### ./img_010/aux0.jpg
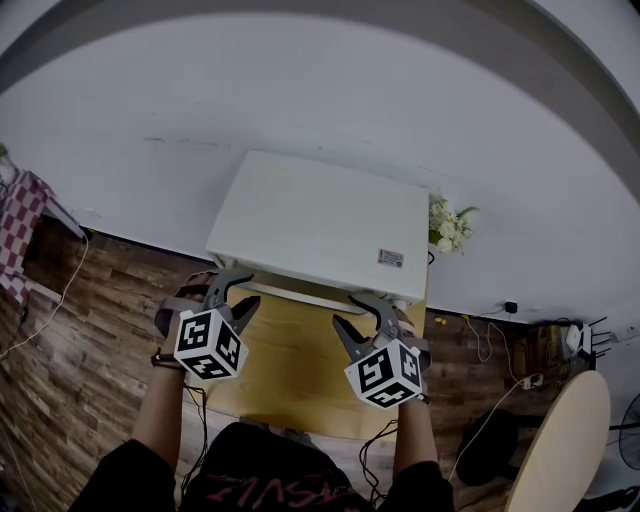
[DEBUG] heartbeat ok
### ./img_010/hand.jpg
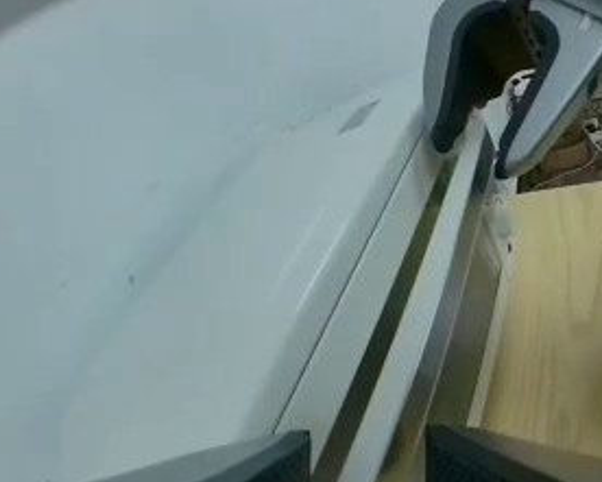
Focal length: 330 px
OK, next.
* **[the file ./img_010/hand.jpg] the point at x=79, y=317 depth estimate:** 11.8 in.
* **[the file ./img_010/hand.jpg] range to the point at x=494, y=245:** 12.1 in.
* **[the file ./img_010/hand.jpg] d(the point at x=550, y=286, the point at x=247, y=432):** 14.8 in.
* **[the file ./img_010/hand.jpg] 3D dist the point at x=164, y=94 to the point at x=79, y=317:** 10.7 in.
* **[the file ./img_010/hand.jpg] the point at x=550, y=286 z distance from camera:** 12.5 in.
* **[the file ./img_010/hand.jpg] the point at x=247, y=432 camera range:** 4.4 in.
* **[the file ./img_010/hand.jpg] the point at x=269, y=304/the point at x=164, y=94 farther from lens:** The point at x=164, y=94.
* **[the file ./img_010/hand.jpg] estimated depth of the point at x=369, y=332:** 5.9 in.
